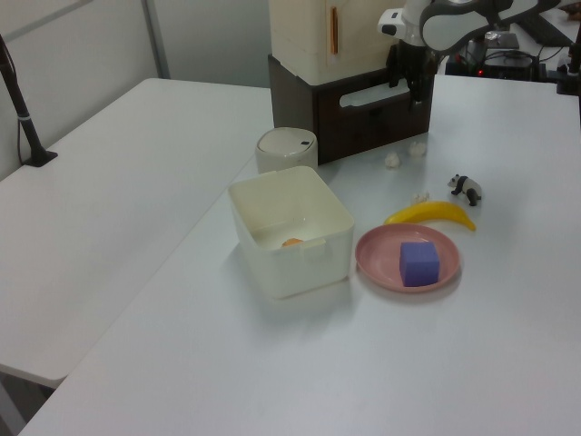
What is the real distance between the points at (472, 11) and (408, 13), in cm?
19.0
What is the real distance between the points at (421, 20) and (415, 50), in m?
0.141
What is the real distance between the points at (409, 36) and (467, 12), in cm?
19.5
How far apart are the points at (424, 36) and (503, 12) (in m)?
0.150
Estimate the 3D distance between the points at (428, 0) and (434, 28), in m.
0.107
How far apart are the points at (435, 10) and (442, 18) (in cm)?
2.3
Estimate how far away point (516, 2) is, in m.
0.922
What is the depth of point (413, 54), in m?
1.190
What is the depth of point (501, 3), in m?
0.934
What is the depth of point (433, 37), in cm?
102.4
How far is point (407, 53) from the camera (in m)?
1.195
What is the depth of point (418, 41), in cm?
115.7
